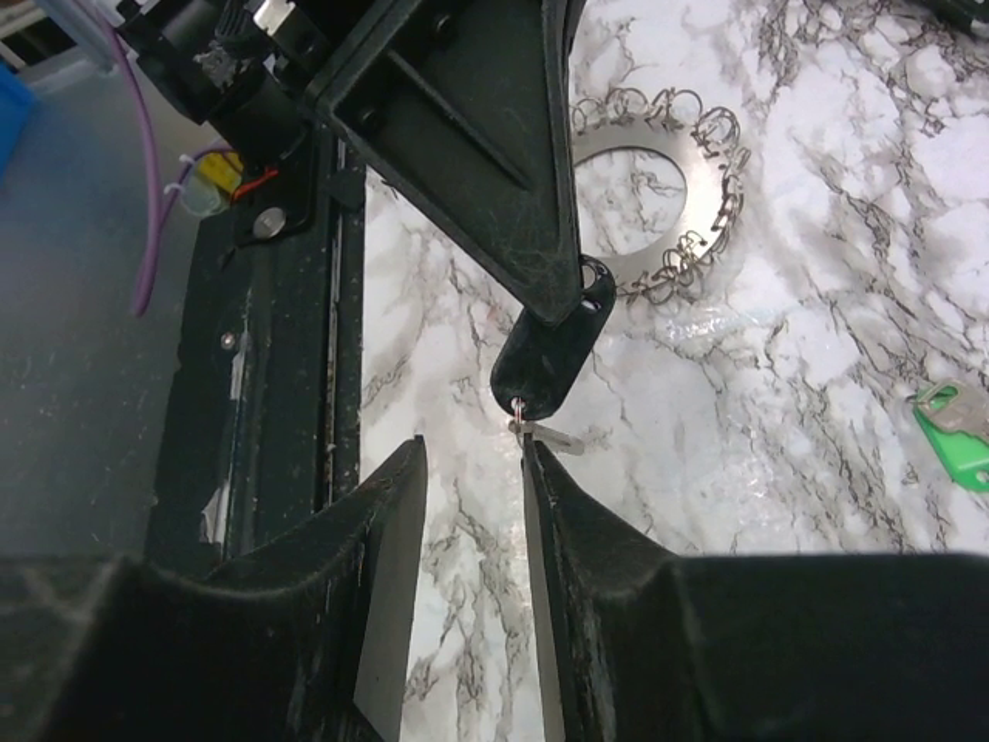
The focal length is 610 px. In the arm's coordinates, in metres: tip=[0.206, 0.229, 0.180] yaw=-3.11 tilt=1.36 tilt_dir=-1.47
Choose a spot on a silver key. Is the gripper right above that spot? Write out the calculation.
Silver key: at (955, 408)
Spot straight below the gripper: (592, 567)
Offset right in the image ≈ 0.168 m
Offset up in the image ≈ 0.056 m
Image right, in the arm's axes = (cos(yaw), sin(yaw)) = (cos(-3.11), sin(-3.11)) = (-1.000, -0.032)
Image up, in the arm's axes = (-sin(yaw), cos(yaw)) = (0.032, -1.000)
Move = offset right * image right + offset up * image up = 0.168 * (-1.000, -0.032) + 0.056 * (0.032, -1.000) = (-0.166, -0.061) m
New position = tip + move = (0.206, 0.229) + (-0.166, -0.061) = (0.040, 0.168) m
Length of the move = sqrt((-0.166)^2 + (-0.061)^2) = 0.177 m
Lined up (within 0.02 m)? 0.177 >= 0.02, so no
